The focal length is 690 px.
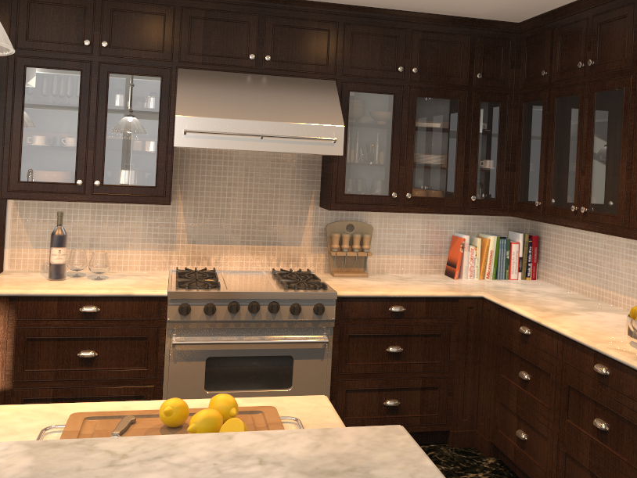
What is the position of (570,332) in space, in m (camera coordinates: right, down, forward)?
(1.16, 0.43, 3.20)

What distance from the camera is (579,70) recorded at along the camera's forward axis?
143 inches

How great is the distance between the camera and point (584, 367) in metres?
3.12

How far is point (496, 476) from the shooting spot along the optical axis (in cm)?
383

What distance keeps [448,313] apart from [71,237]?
89.9 inches

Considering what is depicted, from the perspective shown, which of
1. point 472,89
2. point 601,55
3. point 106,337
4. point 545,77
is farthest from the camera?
point 472,89

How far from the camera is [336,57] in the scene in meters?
4.09

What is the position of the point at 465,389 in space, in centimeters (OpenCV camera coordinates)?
(87, 88, 417)

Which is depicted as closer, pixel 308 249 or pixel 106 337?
pixel 106 337

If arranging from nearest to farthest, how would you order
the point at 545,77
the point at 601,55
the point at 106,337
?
the point at 601,55 < the point at 106,337 < the point at 545,77

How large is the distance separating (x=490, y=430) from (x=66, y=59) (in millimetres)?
3171

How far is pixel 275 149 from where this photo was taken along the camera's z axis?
3.79 metres

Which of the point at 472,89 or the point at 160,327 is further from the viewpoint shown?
the point at 472,89

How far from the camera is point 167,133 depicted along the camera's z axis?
156 inches

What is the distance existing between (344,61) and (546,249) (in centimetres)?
184

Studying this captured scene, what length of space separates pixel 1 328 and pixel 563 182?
3.07 metres

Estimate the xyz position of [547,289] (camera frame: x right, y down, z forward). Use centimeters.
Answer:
(143, 31, 432)

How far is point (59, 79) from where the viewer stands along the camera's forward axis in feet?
12.5

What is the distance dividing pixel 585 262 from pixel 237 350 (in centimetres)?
211

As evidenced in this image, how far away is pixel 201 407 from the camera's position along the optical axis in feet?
6.79

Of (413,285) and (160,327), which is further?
(413,285)

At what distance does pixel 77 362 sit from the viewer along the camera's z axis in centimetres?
373

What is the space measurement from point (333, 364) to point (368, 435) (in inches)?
102
